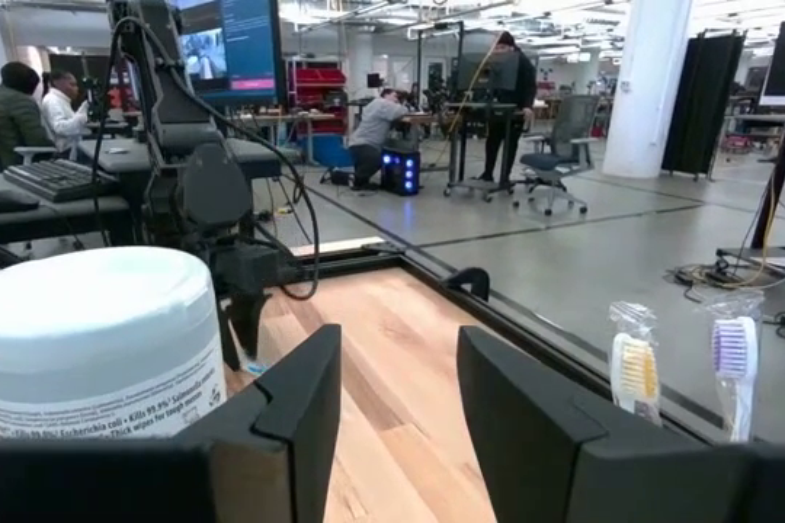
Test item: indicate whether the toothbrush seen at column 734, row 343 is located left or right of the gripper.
right
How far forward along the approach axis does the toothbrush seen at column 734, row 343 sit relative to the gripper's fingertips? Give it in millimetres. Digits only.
105
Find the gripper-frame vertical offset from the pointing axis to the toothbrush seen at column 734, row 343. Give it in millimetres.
down: 61
